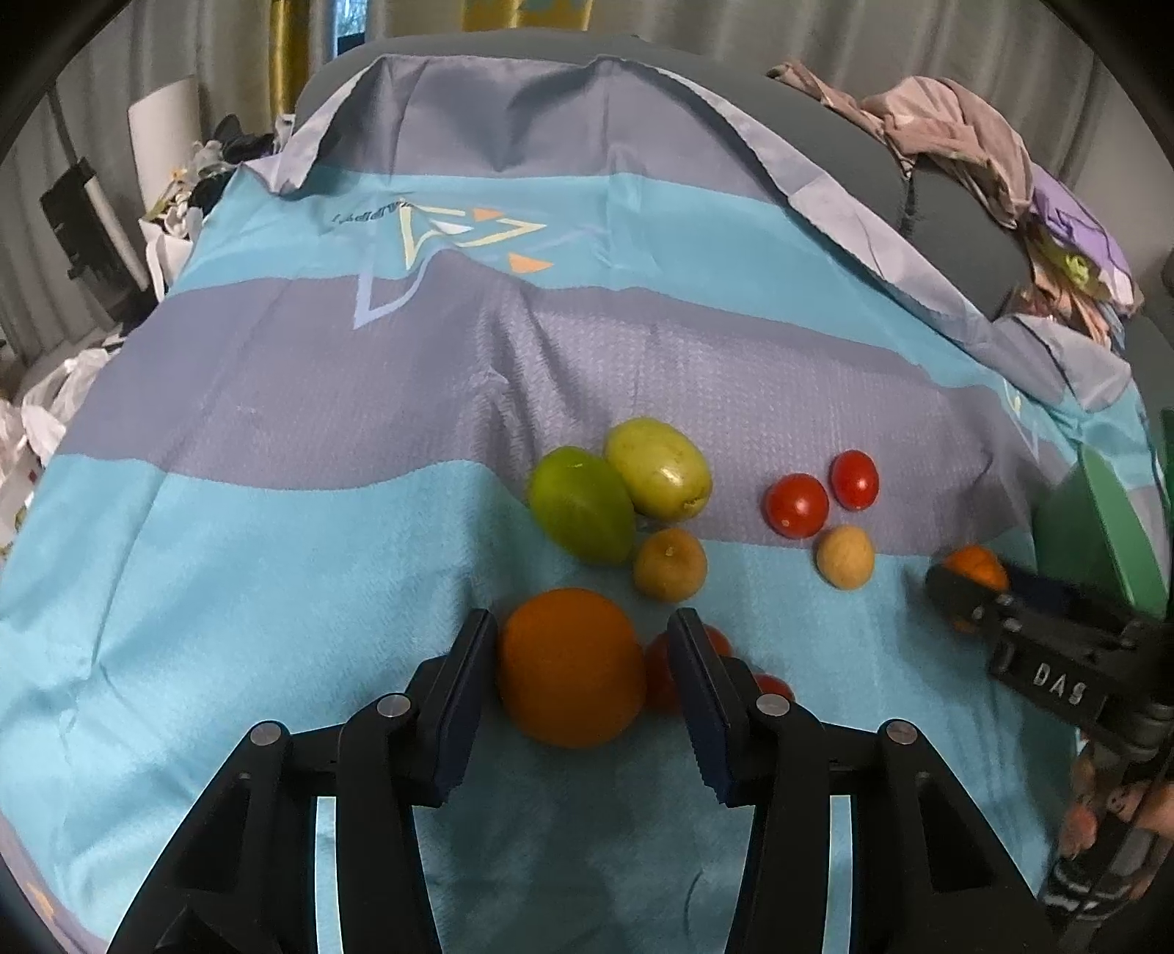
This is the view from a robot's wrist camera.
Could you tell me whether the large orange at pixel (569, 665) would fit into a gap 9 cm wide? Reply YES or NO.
YES
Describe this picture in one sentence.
A black gripper's two jaws are on either side of an orange fruit, with smaller green, red and tan fruits nearby on a striped cloth and a second gripper at the right.
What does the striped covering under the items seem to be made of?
Woven fabric
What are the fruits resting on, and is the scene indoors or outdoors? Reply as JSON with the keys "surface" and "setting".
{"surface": "blue and grey striped cloth", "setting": "indoors"}
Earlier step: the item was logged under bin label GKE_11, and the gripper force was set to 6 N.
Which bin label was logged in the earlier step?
GKE_11
